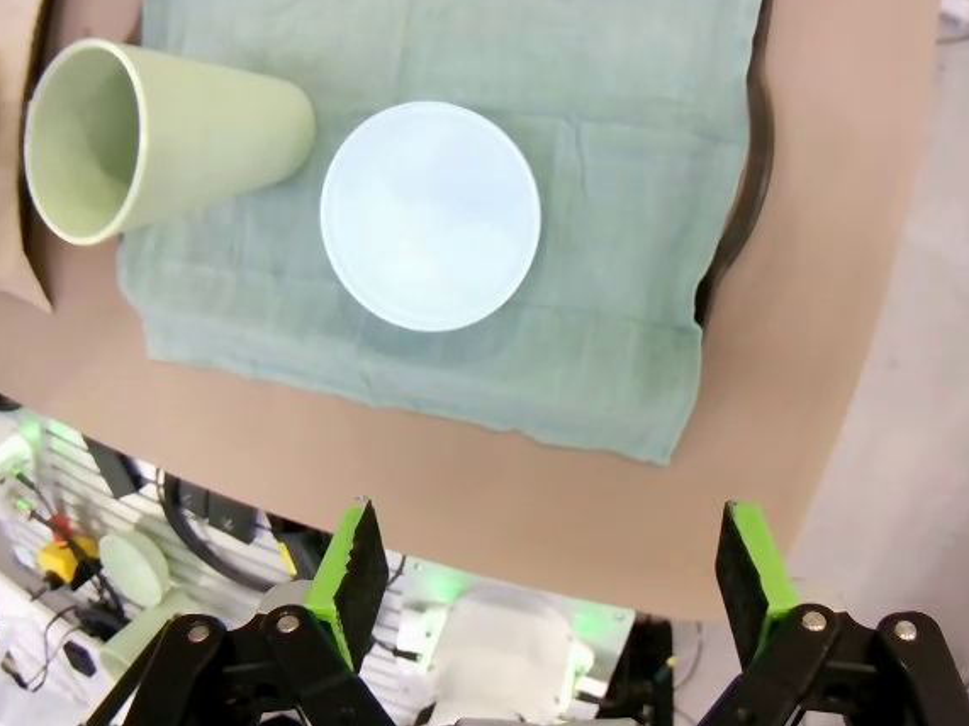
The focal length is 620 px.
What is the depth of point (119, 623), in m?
0.759
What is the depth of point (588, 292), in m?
0.353
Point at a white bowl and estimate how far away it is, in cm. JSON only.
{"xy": [430, 212], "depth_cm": 33.8}
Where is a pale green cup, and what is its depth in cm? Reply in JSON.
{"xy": [173, 145], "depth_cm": 21.7}
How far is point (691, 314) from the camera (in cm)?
33.7
